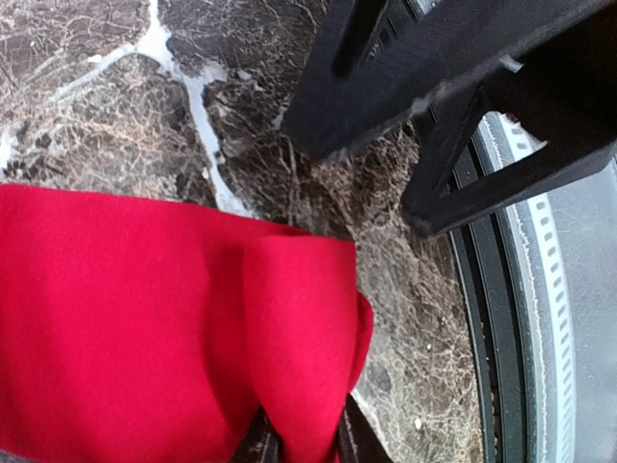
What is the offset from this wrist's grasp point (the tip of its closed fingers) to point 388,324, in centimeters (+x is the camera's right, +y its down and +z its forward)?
(3.2, -1.7, 3.0)

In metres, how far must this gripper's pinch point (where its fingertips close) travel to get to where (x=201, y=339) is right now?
0.037

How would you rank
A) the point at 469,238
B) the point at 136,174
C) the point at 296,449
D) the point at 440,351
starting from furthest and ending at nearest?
the point at 469,238
the point at 440,351
the point at 136,174
the point at 296,449

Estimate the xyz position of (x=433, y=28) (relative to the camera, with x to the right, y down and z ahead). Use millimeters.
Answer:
(23, -35, 47)

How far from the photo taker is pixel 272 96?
119 mm

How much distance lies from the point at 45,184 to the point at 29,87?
40mm

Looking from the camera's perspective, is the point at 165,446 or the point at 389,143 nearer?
the point at 165,446

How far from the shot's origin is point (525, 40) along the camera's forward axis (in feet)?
0.118

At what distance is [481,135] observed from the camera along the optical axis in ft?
0.568

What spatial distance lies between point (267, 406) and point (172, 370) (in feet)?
0.099

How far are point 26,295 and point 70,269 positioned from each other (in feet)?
0.052

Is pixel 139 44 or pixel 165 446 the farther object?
pixel 139 44

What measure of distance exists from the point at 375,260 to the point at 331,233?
21 millimetres

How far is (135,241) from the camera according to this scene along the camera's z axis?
0.281ft

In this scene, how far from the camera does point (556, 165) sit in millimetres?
74

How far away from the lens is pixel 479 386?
136 mm

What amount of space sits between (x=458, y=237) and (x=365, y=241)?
2.19 inches

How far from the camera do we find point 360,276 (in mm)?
119

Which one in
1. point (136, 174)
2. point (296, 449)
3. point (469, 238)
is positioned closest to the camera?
point (296, 449)

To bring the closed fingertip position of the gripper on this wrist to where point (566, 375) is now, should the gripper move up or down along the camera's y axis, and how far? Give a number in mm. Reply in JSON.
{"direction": "down", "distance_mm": 54}

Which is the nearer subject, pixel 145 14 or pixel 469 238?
pixel 145 14

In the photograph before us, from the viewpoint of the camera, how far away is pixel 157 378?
3.11 inches

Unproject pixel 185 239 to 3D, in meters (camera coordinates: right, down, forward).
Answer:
(-0.033, 0.002, 0.092)

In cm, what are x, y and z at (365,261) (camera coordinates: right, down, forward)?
(2.4, 1.1, 12.1)

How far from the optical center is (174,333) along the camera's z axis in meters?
0.085

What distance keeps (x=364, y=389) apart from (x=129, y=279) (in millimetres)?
88

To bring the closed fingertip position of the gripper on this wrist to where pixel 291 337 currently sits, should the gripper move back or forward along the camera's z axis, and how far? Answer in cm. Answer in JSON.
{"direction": "back", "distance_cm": 2.0}
